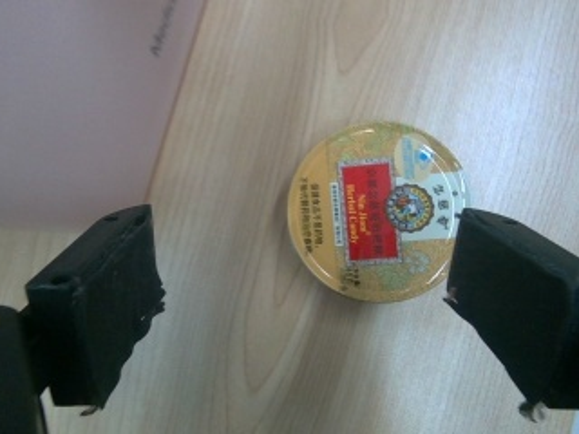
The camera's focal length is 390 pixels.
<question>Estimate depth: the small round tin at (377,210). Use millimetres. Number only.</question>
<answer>151</answer>
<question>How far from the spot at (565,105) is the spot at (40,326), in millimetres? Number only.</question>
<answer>201</answer>
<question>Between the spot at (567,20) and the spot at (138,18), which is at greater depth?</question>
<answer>spot at (567,20)</answer>
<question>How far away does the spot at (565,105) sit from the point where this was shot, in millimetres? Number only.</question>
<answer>170</answer>
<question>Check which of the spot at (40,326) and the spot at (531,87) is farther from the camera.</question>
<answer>spot at (531,87)</answer>
